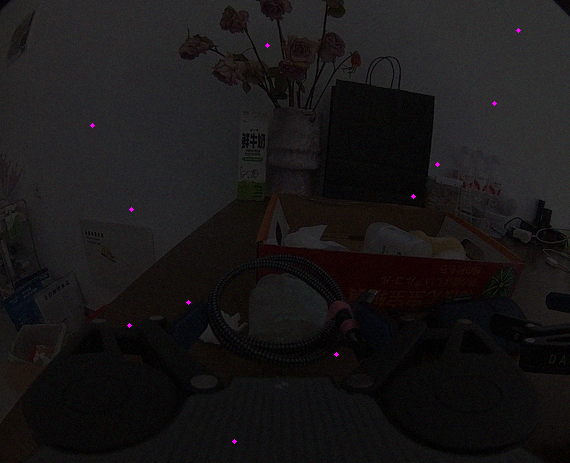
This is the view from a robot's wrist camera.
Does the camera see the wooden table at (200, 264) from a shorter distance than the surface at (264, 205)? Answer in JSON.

{"answer": true}

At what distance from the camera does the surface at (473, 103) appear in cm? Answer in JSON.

{"answer_cm": 57.1}

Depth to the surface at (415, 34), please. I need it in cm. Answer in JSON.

{"answer_cm": 53.1}

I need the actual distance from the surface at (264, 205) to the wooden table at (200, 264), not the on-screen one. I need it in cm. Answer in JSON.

{"answer_cm": 33.0}

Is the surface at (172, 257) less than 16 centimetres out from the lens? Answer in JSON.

{"answer": false}

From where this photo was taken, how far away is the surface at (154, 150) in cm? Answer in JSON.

{"answer_cm": 77.4}

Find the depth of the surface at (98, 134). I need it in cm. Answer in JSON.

{"answer_cm": 77.7}

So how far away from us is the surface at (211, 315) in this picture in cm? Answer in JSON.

{"answer_cm": 13.7}

